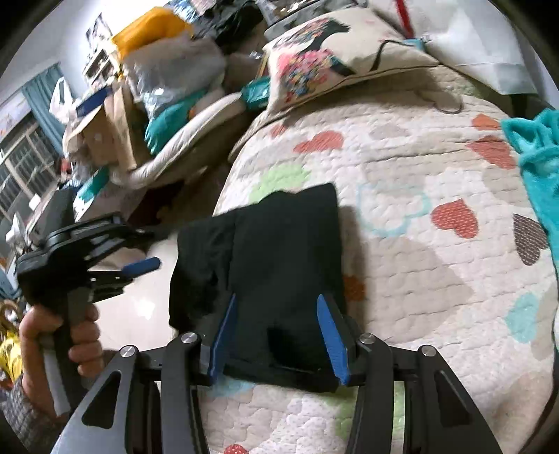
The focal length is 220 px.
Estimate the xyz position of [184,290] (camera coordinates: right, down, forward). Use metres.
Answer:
(-0.091, 0.050, 0.194)

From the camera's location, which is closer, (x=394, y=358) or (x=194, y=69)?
(x=394, y=358)

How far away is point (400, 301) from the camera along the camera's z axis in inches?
6.62

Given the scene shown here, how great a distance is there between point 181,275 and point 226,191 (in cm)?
23.2

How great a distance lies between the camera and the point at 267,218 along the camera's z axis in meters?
0.20

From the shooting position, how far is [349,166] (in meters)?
0.29

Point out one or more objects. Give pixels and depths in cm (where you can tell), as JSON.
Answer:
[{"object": "heart-patterned quilt", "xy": [419, 210], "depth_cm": 21.1}, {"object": "black pants", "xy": [280, 255], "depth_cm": 17.3}, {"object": "white bag", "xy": [472, 38]}, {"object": "teal cloth", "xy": [538, 168]}, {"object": "floral pillow", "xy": [314, 66], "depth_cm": 31.9}]

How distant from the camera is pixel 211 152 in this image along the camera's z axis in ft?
1.78

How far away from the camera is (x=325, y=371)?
119mm

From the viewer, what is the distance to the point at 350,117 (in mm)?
358

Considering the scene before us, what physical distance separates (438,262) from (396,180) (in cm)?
12.7

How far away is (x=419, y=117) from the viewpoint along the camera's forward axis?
291 millimetres

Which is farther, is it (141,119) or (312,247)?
(141,119)

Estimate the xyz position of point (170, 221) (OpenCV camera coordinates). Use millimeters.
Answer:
(-596, -102, 1101)

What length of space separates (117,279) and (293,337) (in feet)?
0.72

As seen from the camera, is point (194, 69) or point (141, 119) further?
point (141, 119)

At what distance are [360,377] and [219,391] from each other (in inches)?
6.93

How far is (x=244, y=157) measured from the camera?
0.44m
